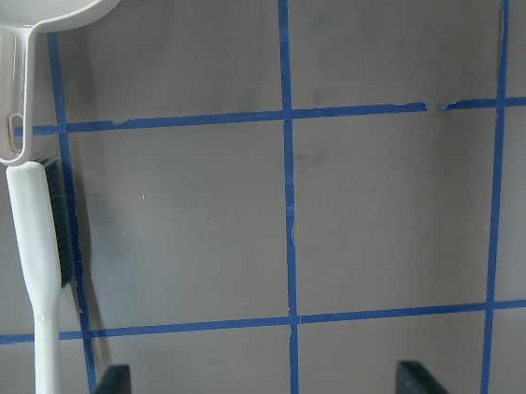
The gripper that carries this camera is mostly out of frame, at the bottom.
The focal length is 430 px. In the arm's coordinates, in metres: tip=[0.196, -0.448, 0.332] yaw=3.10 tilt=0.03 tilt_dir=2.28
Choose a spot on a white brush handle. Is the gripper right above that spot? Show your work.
White brush handle: at (26, 178)
Spot straight below the gripper: (233, 232)
Offset right in the image ≈ -0.201 m
Offset up in the image ≈ 0.068 m
Image right, in the arm's axes = (cos(yaw), sin(yaw)) = (cos(3.10), sin(3.10)) = (-0.999, 0.042)
Image up, in the arm's axes = (-sin(yaw), cos(yaw)) = (-0.042, -0.999)
Move = offset right × image right + offset up × image up = -0.201 × (-0.999, 0.042) + 0.068 × (-0.042, -0.999) = (0.198, -0.076) m
New position = tip + move = (0.196, -0.448) + (0.198, -0.076) = (0.394, -0.524) m
Distance to move = √(0.198² + (-0.076)²) = 0.212 m
Lined up (within 0.02 m)? 0.212 ≥ 0.02, so no
